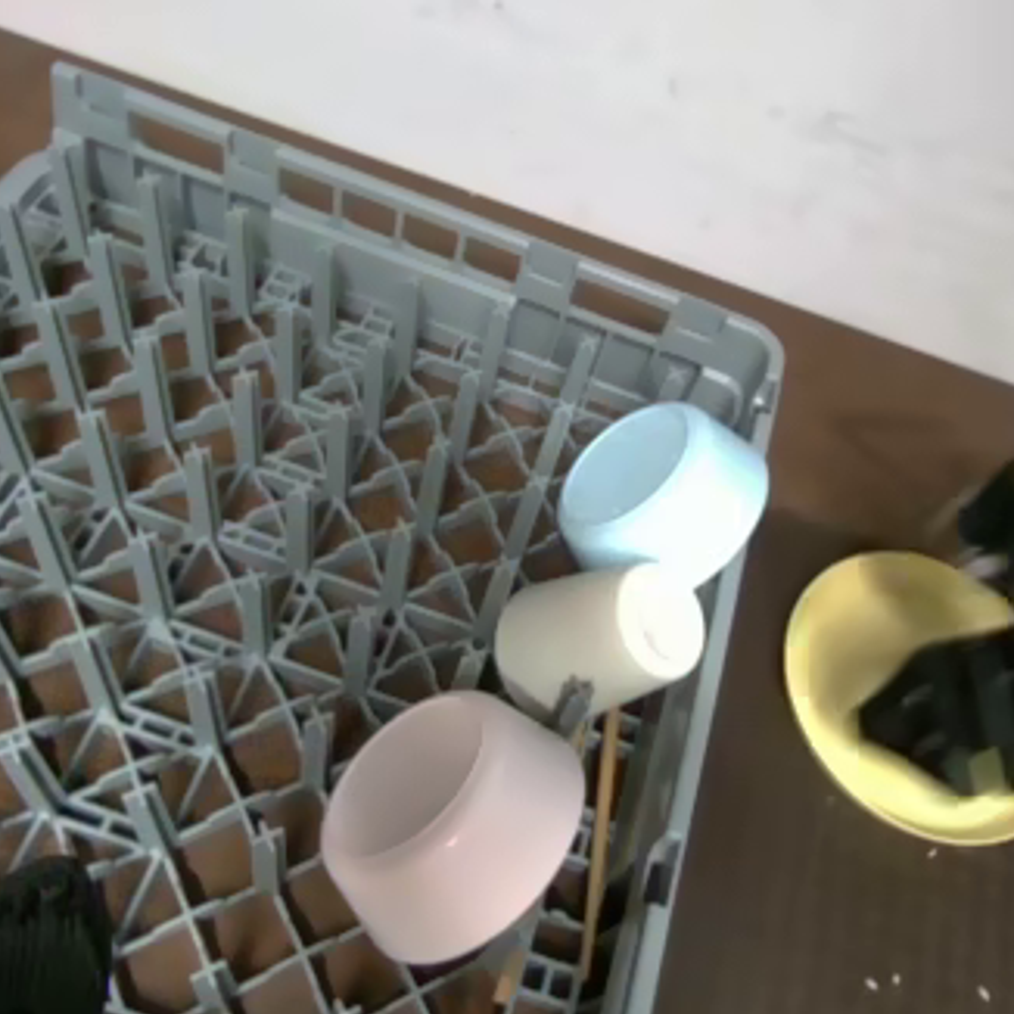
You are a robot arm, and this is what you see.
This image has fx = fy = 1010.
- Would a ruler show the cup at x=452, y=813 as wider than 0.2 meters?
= no
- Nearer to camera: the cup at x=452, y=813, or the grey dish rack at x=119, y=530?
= cup
